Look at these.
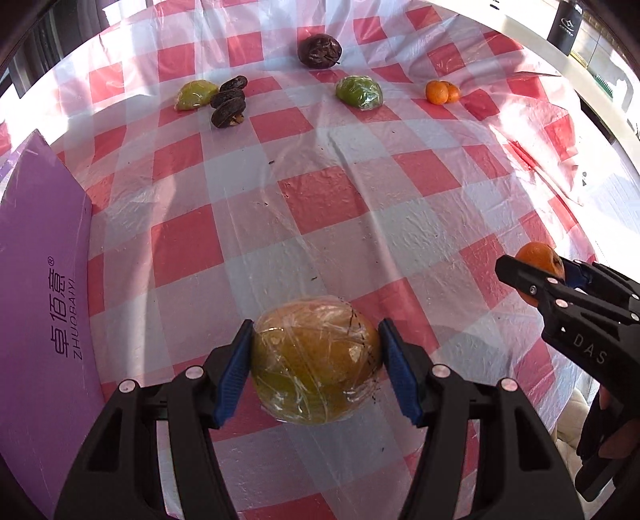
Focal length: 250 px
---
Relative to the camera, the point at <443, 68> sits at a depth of 27.0 cm.
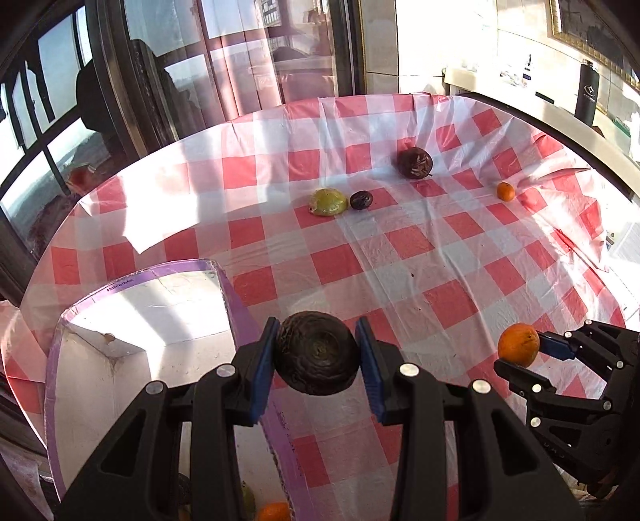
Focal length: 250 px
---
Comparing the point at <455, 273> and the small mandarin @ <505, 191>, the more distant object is the small mandarin @ <505, 191>.
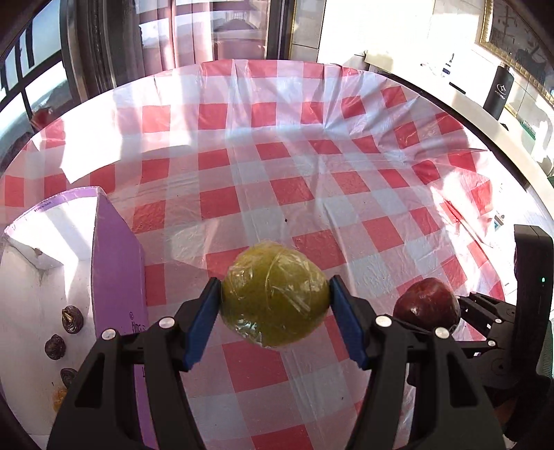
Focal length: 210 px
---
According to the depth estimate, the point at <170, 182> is 32.4 cm from the camera.
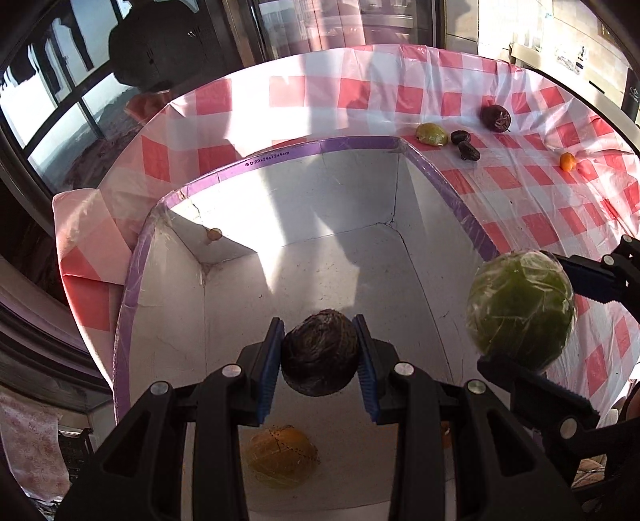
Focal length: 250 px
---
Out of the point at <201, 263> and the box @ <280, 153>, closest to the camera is the box @ <280, 153>.
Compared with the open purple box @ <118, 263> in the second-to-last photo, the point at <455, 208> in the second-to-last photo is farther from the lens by 17.6 cm.
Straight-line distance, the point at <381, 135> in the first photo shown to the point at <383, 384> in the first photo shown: 23.2 cm.
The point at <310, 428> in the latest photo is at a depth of 18.5 cm.
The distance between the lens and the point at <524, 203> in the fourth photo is 27.3 cm.
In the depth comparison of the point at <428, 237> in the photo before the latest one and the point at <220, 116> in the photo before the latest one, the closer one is the point at <428, 237> in the photo before the latest one.
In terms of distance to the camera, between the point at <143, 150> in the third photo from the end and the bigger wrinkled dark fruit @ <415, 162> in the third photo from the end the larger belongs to the bigger wrinkled dark fruit @ <415, 162> in the third photo from the end.
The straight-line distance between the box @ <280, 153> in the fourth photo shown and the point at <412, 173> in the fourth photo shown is 11.7 cm.
